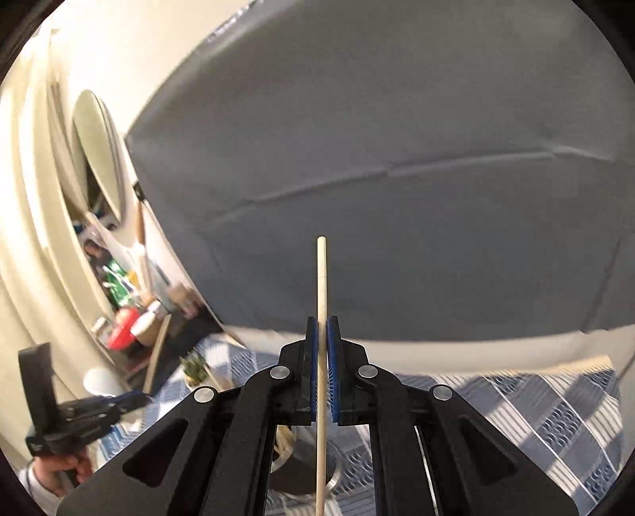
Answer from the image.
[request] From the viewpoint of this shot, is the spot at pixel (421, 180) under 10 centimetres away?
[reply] no
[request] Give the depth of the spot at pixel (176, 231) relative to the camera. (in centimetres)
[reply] about 53.7 centimetres
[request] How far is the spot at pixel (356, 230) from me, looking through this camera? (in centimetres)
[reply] about 33.2 centimetres
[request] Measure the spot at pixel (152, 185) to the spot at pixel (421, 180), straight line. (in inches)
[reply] about 22.6 inches
